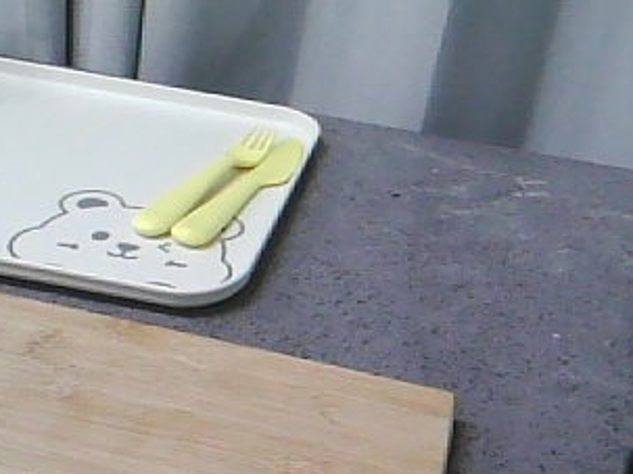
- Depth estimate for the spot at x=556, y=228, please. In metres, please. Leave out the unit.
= 0.626
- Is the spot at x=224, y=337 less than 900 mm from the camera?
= Yes
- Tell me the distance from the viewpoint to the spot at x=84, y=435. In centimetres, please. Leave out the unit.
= 37.9
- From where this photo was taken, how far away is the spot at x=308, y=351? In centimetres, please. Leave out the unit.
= 47.5
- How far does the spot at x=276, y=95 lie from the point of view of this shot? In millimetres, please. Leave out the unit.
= 822
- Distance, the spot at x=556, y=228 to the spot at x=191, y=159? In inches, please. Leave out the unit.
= 9.1
